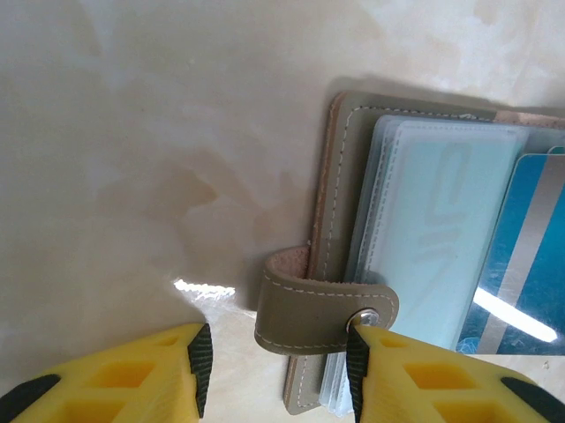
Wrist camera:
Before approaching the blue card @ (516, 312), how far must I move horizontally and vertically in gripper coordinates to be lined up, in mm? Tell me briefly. Shift 93 mm right and 22 mm down.
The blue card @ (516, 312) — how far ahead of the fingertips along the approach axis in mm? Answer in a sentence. Depth-wise, along the approach, the blue card @ (516, 312) lies in front of the fingers by 36 mm.
